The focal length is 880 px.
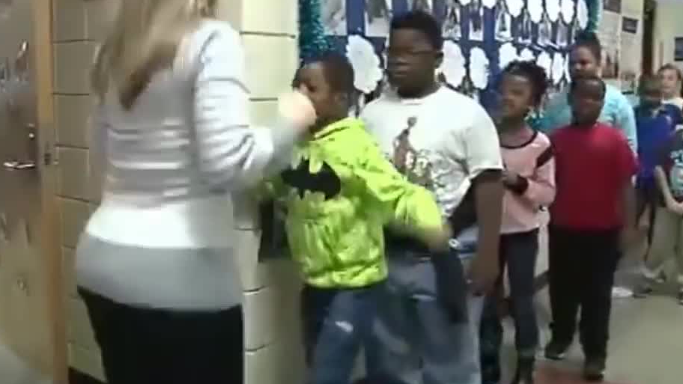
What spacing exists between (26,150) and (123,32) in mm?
1678

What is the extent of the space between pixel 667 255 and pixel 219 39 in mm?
4528

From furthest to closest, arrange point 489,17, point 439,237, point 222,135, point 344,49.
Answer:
point 489,17
point 344,49
point 439,237
point 222,135

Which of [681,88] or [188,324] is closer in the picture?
[188,324]

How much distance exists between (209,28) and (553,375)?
110 inches

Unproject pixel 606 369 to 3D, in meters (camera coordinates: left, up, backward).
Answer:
(-1.17, -0.78, -3.90)

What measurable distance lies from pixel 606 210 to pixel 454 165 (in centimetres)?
129

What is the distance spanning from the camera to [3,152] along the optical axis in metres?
3.30

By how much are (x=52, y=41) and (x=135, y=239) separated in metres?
2.11

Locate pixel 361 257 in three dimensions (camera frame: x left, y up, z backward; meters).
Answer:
(-0.06, -0.19, -2.47)

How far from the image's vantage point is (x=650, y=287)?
5.43 meters

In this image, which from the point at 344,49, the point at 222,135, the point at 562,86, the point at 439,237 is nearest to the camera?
the point at 222,135

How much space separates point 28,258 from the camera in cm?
314

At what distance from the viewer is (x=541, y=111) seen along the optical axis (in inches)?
184

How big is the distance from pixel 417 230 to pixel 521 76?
1187mm

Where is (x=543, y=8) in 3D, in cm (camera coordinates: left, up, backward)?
(-112, 102, -485)

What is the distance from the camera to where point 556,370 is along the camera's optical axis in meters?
3.90

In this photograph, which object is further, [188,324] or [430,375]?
[430,375]

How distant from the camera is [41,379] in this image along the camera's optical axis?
10.1 feet

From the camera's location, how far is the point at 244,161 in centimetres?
149

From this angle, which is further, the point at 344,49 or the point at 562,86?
the point at 562,86

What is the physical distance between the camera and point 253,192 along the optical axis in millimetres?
2661

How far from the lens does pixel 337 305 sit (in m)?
2.49
